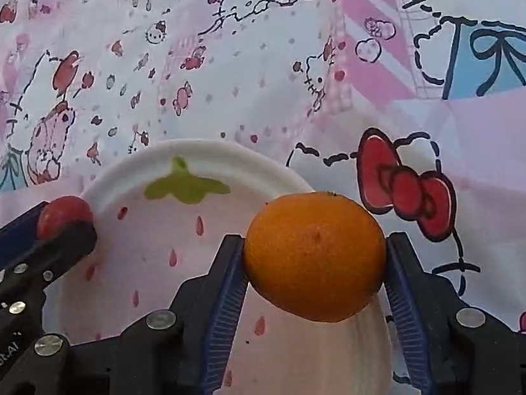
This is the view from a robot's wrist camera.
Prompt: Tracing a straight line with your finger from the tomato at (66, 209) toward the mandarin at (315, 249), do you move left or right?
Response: Right.

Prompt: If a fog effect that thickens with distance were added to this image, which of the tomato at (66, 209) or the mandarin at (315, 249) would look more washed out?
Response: The tomato.

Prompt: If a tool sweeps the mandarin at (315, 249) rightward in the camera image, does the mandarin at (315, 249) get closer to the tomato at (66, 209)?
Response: No.

